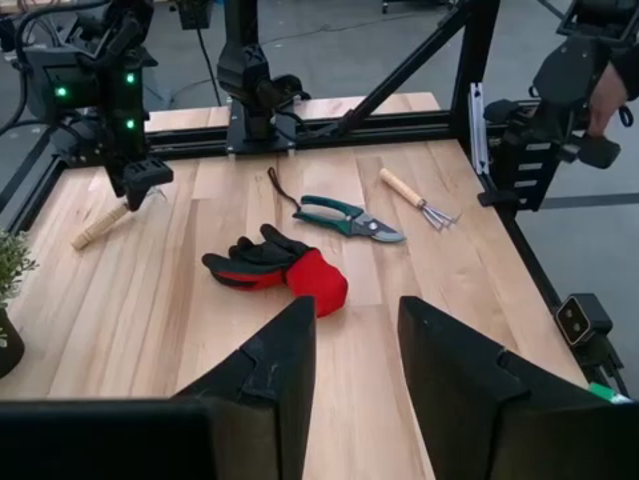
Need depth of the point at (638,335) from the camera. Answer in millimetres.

1447 millimetres

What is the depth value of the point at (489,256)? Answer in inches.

23.4 inches

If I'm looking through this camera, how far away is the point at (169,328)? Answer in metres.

0.528 metres

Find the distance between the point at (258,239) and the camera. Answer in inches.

24.9 inches

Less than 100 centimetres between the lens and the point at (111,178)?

Yes

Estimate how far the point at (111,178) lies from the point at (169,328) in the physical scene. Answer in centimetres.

23.5 centimetres

